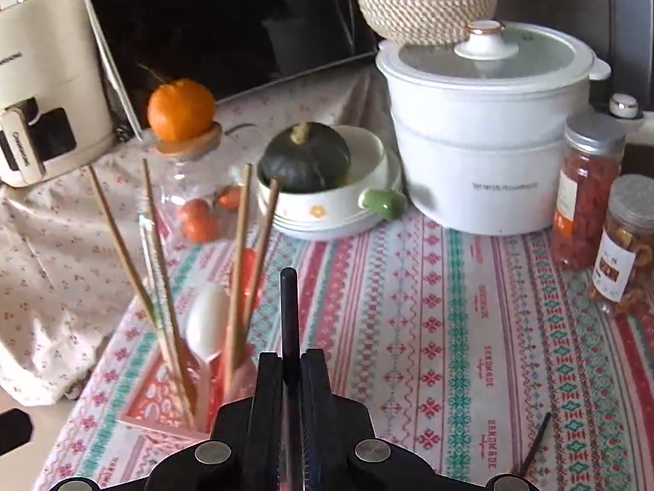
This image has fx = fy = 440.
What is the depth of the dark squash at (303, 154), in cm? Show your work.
True size ≈ 8.0 cm
Edge pixels: (297, 124), (311, 193)
Apparent size = √((311 − 297)² + (193 − 124)²) = 70 px
Distance = focal length × true size ÷ apparent size = 440 × 8.0 ÷ 70 = 50.3 cm
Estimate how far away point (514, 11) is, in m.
0.601
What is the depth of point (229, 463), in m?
0.068
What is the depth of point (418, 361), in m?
0.360
